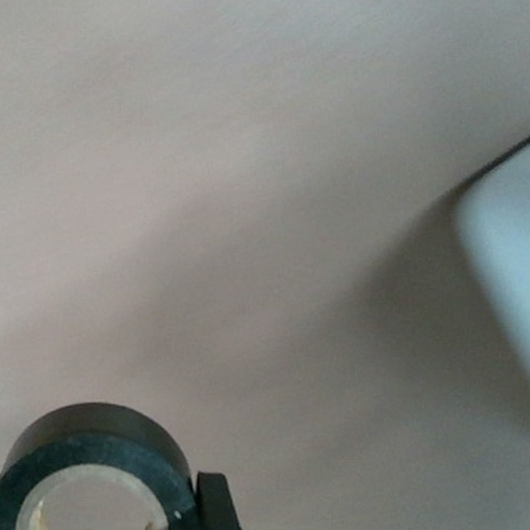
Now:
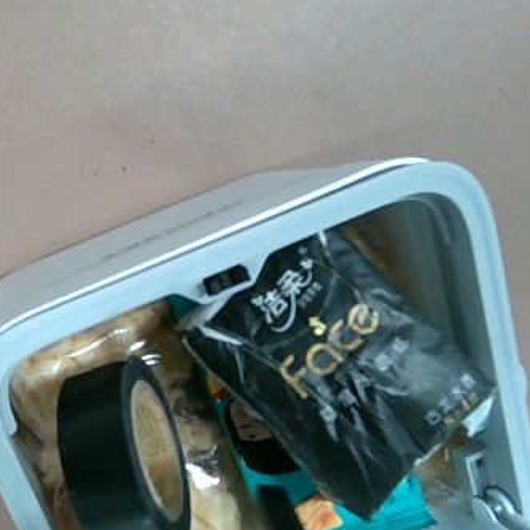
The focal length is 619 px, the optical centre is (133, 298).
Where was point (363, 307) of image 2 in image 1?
out of view
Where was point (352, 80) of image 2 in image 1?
out of view
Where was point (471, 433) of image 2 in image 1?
out of view
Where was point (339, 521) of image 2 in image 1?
out of view
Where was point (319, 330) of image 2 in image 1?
out of view
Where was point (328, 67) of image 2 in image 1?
out of view
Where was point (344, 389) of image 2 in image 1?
out of view
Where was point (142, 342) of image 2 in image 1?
out of view
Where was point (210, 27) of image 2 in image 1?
out of view
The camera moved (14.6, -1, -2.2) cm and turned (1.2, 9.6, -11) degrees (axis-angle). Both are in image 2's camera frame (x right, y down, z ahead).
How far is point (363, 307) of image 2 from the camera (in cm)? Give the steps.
Match in image 1: out of view, so can't triangulate
Estimated depth ~ 17.1 cm
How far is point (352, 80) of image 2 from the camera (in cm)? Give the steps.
Match in image 1: out of view, so can't triangulate
Estimated depth ~ 27.7 cm
